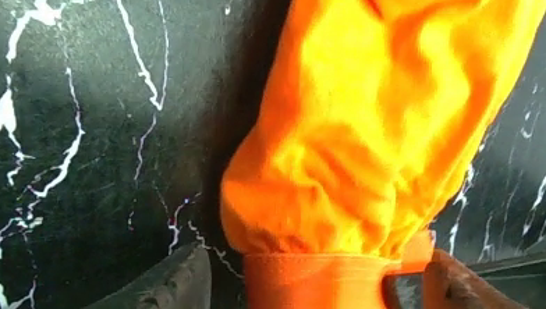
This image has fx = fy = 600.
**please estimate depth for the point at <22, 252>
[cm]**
12.4 cm

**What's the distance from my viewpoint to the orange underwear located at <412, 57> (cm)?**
14.7 cm

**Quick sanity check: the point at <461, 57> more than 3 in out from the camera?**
Yes

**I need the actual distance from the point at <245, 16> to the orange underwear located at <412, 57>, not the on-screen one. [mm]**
42 mm

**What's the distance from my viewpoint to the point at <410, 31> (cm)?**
14.6 cm

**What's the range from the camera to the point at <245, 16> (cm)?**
14.2 cm

